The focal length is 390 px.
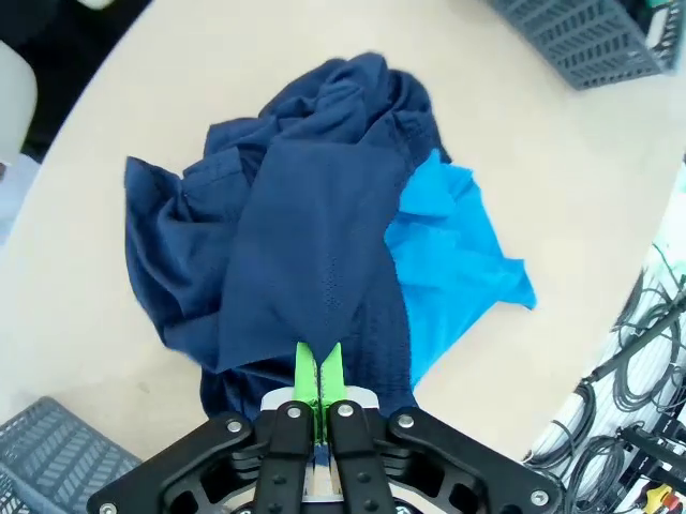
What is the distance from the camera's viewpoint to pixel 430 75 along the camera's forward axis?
312mm

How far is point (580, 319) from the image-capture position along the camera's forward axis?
1.235 ft

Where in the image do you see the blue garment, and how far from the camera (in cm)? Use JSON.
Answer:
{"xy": [446, 252], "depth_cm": 28.1}

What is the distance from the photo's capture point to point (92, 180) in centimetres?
27.9

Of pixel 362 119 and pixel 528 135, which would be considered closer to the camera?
pixel 362 119

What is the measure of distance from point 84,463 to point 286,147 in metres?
0.316

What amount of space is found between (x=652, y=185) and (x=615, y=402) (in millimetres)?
456

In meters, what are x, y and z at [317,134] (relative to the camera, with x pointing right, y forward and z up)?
(-0.014, 0.212, 0.071)

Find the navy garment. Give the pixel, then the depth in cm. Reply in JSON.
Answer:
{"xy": [311, 247], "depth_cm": 15.8}

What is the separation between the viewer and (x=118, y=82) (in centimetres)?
27.0

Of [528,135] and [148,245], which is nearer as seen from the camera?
[148,245]

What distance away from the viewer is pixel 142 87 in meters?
0.274

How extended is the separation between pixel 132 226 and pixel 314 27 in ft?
0.725

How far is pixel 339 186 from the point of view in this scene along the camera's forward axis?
180mm

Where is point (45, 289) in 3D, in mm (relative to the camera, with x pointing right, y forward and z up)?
(-272, 282, -27)

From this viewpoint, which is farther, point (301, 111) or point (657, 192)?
point (657, 192)

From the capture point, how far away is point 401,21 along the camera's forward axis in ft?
0.986

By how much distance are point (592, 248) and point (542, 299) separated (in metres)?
0.087

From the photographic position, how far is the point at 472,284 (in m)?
0.309
